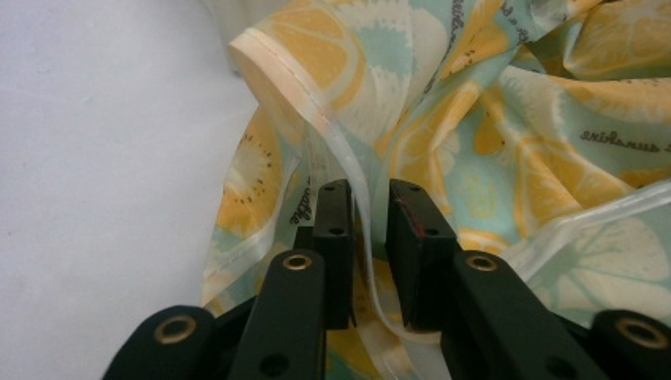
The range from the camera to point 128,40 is seventeen centimetres.
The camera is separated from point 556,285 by nine centimetres.
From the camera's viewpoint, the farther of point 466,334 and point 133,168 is point 133,168.
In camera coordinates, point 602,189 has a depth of ten centimetres.
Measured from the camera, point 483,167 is ten centimetres away.
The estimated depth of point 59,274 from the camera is ten centimetres.
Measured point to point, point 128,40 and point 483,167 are seventeen centimetres apart.
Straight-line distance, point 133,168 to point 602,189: fifteen centimetres.
